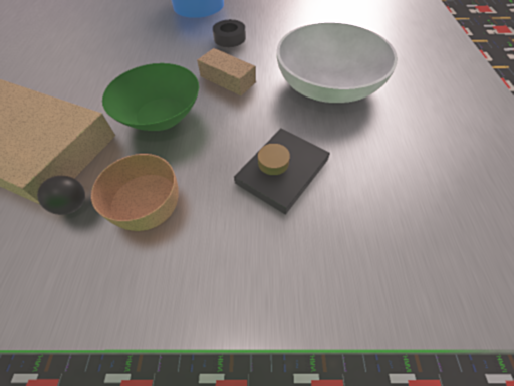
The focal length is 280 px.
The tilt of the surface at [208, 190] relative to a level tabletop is 0 deg.
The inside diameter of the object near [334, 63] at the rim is 15.8 cm.
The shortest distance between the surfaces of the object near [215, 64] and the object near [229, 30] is 5.5 cm.
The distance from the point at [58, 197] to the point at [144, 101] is 19.0 cm.
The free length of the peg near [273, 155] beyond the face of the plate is 1.4 cm.
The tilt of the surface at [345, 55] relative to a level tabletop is 35 deg.
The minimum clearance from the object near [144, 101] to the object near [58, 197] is 8.4 cm.
